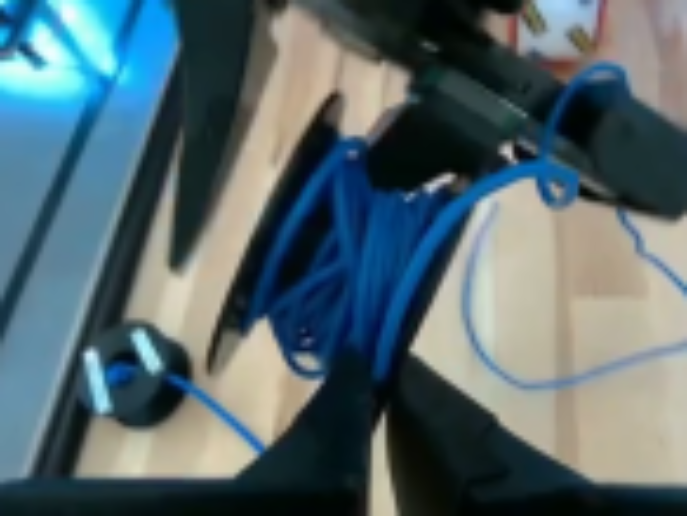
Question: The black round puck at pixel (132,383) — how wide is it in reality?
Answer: about 7.3 cm

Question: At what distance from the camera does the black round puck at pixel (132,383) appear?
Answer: about 34.8 cm

